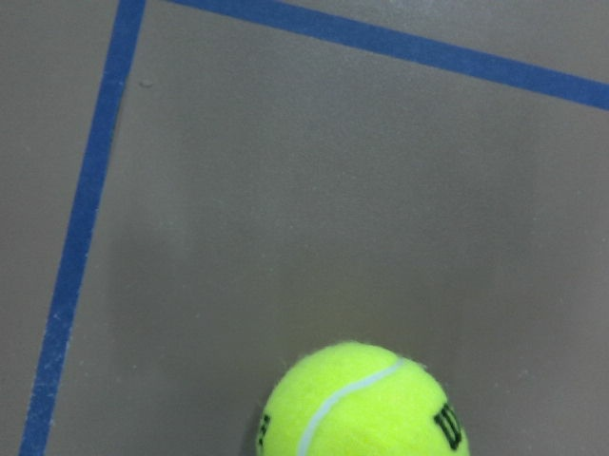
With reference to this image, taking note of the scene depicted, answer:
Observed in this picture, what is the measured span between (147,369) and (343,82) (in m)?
0.14

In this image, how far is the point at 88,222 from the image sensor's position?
0.17m

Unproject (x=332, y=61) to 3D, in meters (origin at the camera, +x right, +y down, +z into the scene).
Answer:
(0.011, -0.066, 0.174)

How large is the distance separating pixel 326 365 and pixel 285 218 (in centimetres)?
6.2

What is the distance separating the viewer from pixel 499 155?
0.586 feet

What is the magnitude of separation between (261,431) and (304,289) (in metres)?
0.06

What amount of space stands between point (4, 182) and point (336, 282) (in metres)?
0.14

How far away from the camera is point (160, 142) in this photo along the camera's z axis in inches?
6.81

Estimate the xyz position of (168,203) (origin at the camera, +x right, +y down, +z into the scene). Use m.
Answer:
(-0.054, -0.009, 0.174)

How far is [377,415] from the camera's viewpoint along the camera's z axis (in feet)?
0.40

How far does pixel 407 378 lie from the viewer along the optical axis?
13.5 centimetres

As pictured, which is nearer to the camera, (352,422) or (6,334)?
(352,422)

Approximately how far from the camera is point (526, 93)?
177 mm

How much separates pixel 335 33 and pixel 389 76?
2.7 centimetres

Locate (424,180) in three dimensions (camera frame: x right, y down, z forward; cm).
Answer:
(4.9, -1.9, 17.8)

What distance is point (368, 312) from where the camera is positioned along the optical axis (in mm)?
180

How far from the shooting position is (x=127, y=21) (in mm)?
170

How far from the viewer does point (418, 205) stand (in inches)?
7.02

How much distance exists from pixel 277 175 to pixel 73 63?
0.296 feet
